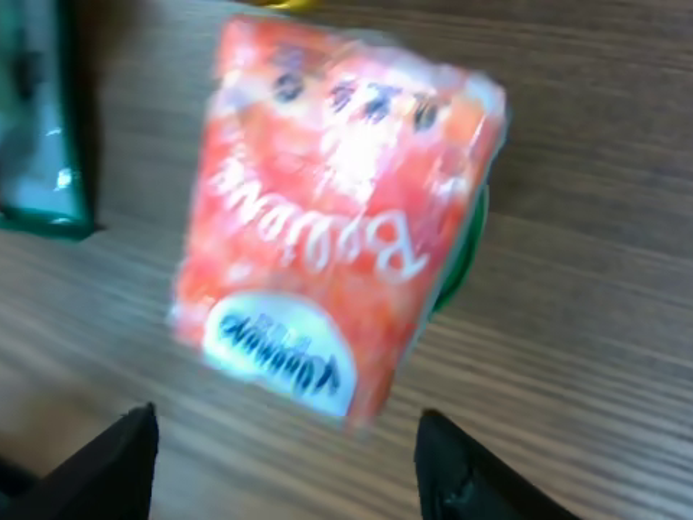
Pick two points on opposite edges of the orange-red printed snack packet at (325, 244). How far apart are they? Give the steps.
True size ≈ 7.3 cm
Edge pixels: (290, 396), (373, 43)
Size in the image = √((373 − 290)² + (396 − 43)²) = 363 px
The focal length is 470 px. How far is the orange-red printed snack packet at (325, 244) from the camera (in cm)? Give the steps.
Distance from the camera = focal length × true size ÷ size in the image = 470 × 7.3 ÷ 363 = 9.5 cm
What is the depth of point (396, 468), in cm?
22.8
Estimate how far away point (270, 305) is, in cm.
9.7
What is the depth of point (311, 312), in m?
0.094
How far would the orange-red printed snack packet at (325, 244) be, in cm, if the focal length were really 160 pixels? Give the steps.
Distance from the camera = focal length × true size ÷ size in the image = 160 × 7.3 ÷ 363 = 3.2 cm
